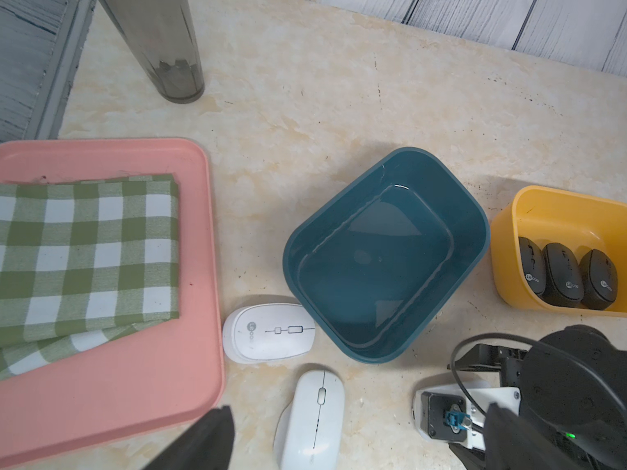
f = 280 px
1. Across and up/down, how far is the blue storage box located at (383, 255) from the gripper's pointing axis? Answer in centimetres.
Right by 4.7 centimetres, down by 7.7 centimetres
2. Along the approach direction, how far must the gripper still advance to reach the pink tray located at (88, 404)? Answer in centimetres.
11.2 centimetres
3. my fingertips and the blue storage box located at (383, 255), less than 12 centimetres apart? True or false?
False
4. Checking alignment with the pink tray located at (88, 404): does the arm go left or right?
Left
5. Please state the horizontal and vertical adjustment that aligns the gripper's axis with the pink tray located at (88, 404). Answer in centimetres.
Left by 24.8 centimetres, down by 14.7 centimetres
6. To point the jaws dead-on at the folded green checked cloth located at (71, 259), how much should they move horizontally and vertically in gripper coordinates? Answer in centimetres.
Left by 27.4 centimetres, down by 3.6 centimetres
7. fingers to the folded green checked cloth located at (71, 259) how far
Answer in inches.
13.0 inches
